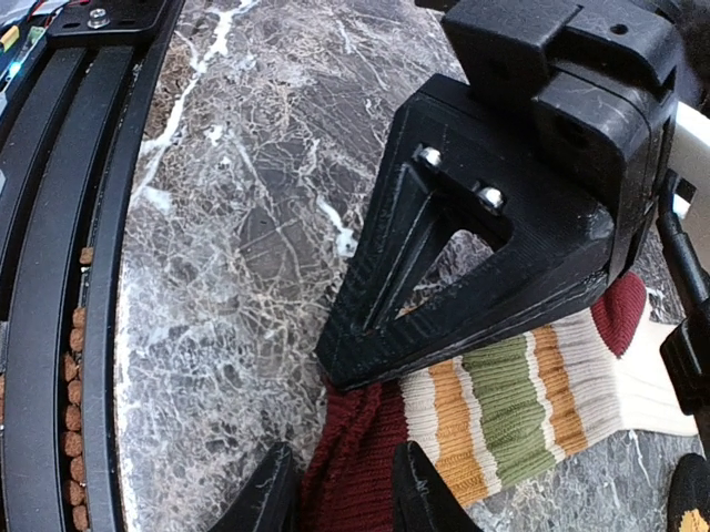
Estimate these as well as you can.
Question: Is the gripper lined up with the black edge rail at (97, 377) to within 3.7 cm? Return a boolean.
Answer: false

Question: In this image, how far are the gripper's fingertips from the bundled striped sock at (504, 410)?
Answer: 7.1 cm

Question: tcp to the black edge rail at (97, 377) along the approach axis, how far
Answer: 1.1 cm

